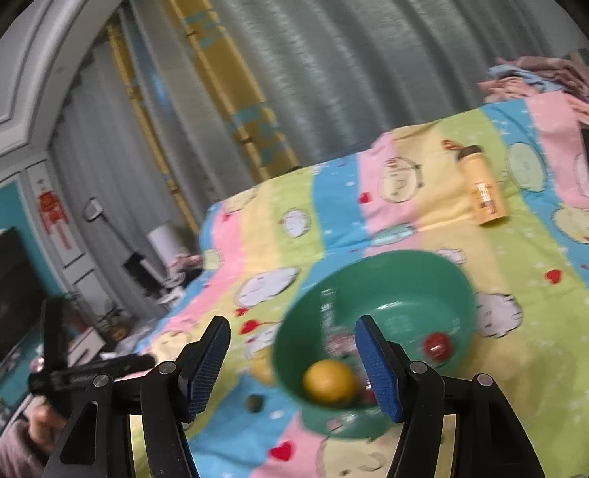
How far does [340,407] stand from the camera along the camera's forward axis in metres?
0.18

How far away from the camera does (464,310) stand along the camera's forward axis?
0.605 ft

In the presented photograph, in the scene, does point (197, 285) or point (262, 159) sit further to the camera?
point (262, 159)

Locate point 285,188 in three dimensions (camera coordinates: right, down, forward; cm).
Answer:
(-2.3, -13.5, 63.7)

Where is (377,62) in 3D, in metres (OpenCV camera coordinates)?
(0.317, -0.692, 0.727)

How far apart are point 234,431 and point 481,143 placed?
2.075 ft

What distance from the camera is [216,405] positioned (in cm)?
26.9

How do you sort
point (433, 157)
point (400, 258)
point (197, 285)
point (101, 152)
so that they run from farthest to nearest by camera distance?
point (101, 152)
point (197, 285)
point (433, 157)
point (400, 258)

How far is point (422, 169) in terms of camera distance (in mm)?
438

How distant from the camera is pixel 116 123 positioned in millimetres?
1195

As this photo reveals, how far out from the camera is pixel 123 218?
1520 mm

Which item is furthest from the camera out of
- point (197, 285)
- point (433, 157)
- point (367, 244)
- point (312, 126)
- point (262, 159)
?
point (262, 159)

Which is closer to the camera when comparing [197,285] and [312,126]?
[197,285]

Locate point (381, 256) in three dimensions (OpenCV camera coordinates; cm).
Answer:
(10.8, 2.0, 28.8)

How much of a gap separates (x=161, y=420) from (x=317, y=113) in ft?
3.32

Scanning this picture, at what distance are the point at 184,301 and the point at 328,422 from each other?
0.65 meters

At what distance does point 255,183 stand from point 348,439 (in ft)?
3.76

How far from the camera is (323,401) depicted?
186mm

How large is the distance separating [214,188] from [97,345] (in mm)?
1870

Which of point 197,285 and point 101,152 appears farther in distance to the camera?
point 101,152

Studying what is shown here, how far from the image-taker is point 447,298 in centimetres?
22.2

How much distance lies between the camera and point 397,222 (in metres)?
0.48

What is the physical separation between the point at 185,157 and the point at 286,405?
3.976 feet
